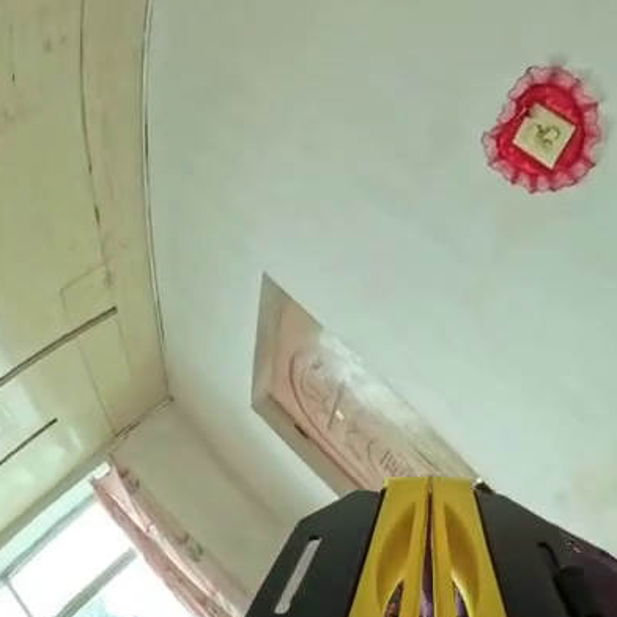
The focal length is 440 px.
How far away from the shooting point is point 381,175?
1.245 meters

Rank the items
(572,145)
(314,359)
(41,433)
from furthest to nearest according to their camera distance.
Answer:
(41,433), (314,359), (572,145)

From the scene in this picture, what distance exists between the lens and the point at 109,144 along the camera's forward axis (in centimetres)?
203.4

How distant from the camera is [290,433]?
2543mm

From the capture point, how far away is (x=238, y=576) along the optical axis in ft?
9.856

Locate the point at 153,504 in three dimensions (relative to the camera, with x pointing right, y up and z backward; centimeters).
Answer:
(-131.9, -144.5, -332.3)

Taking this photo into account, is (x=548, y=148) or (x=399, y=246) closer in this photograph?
(x=548, y=148)

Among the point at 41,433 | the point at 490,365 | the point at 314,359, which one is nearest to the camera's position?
the point at 490,365

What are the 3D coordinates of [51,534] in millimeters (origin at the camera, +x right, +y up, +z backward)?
(-2399, -1689, -3360)

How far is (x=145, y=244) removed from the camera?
2.637 meters

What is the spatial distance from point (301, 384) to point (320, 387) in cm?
16.5

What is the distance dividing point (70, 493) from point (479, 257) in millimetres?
3738

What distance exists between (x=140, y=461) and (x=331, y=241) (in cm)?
286.5

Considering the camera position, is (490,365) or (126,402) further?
(126,402)

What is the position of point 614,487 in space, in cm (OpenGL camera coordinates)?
(81.5, -42.6, -92.7)

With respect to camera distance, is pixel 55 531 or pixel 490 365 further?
pixel 55 531

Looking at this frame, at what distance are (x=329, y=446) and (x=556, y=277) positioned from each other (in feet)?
5.541

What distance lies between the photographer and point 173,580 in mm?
3005

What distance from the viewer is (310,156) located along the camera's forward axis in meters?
1.423

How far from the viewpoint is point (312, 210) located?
4.985ft

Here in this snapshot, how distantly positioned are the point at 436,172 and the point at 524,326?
1.461ft

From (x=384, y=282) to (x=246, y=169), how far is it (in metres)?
0.707

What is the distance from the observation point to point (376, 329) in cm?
150.1
